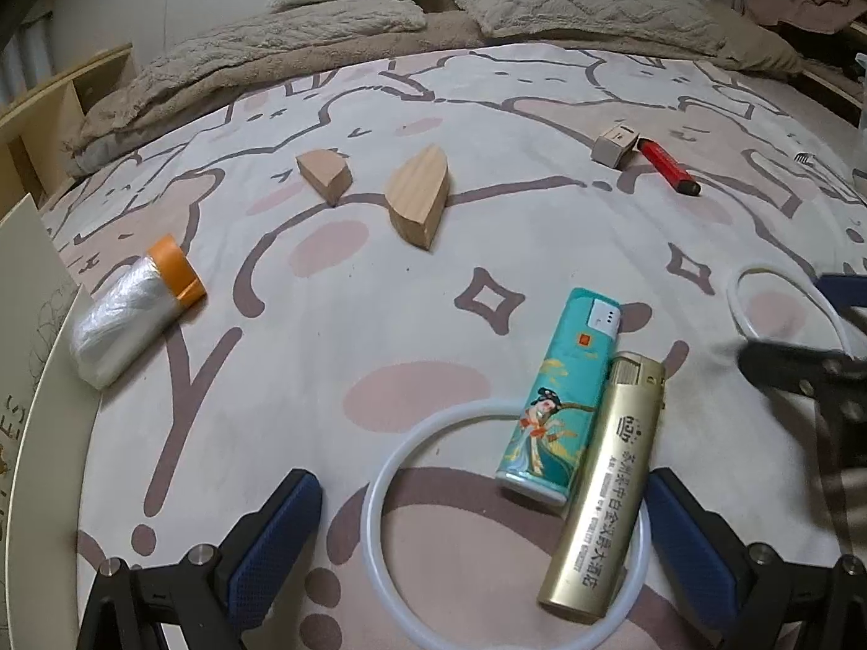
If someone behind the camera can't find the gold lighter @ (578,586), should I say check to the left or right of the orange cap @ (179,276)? Right
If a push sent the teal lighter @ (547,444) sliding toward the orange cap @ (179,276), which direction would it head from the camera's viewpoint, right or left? Left
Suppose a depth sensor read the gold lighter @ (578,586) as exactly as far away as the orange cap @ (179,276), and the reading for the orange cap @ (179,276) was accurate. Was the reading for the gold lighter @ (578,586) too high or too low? Too high
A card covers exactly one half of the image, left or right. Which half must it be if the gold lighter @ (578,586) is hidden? Right
